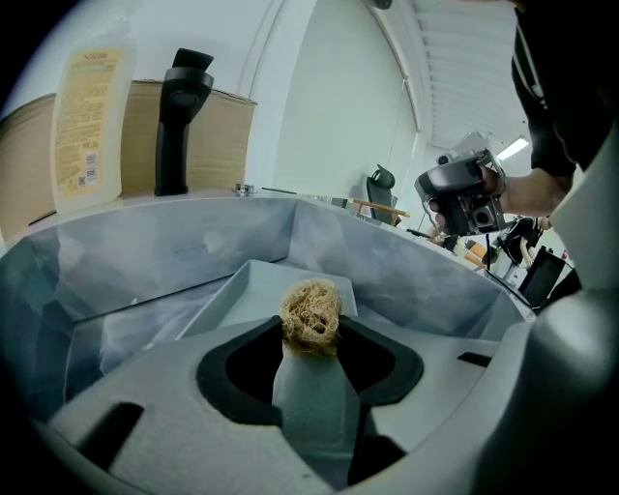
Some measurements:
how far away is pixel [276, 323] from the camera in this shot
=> Looks like 95 millimeters.
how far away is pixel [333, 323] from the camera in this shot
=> Roughly 100 millimeters from the viewpoint.
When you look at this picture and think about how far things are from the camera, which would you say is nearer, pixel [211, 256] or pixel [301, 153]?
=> Pixel [211, 256] is nearer.
